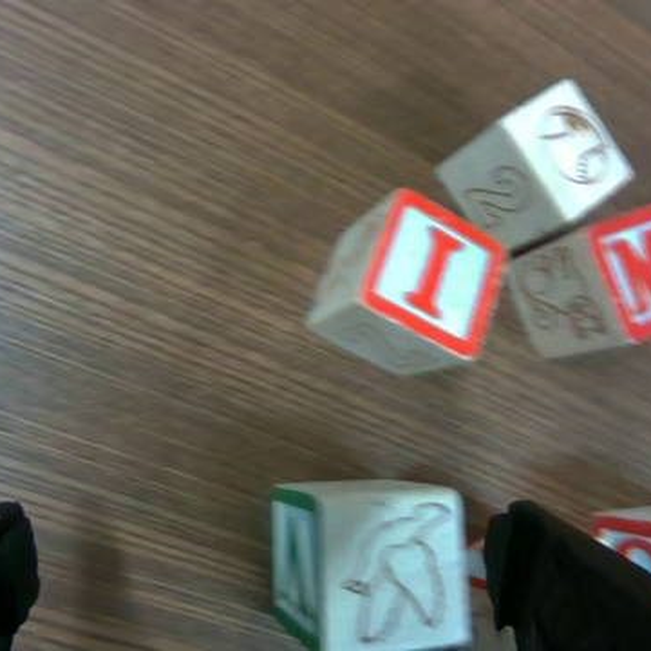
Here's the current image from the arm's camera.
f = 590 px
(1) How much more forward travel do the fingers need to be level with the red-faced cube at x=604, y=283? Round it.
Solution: 2 inches
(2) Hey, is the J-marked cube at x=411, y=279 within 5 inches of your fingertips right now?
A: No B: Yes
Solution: B
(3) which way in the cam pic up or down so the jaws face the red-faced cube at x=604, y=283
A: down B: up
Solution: B
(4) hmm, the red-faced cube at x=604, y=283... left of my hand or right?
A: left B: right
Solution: B
